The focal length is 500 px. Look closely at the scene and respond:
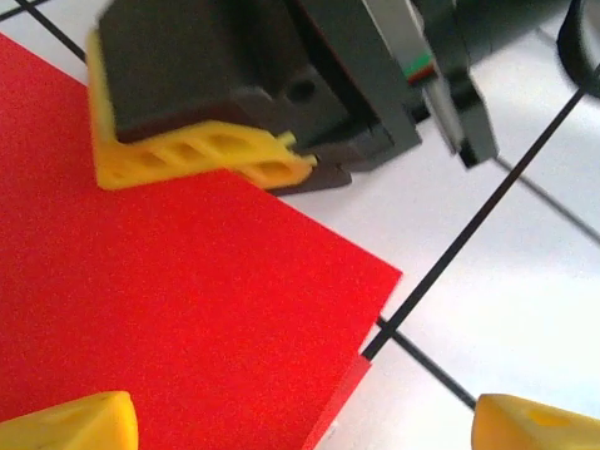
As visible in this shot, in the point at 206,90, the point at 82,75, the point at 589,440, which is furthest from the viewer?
the point at 82,75

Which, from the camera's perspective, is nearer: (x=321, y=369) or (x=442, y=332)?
(x=321, y=369)

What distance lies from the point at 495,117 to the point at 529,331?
0.345 feet

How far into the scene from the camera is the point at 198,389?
0.106 meters

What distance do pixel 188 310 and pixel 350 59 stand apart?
6.5cm

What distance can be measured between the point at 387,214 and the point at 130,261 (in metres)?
0.107

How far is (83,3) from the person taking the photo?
0.219m

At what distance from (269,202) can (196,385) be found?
0.145 feet

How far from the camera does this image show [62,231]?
0.132 meters

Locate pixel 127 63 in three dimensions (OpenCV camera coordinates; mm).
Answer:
(-38, -36, 110)

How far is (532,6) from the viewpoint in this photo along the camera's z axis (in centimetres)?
9.7

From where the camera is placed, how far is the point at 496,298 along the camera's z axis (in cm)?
18.8

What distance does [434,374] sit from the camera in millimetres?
168

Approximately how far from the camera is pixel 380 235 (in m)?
0.191

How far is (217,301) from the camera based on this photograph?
112 millimetres

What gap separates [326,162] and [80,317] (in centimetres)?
7.1

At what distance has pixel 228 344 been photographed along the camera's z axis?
4.25 inches

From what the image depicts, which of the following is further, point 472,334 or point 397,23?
point 472,334

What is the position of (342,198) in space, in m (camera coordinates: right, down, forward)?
(0.017, -0.010, 0.196)

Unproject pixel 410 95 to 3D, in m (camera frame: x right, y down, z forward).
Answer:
(0.022, -0.026, 0.100)

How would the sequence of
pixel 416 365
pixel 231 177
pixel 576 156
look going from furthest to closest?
pixel 576 156, pixel 416 365, pixel 231 177

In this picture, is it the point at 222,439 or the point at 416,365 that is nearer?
the point at 222,439
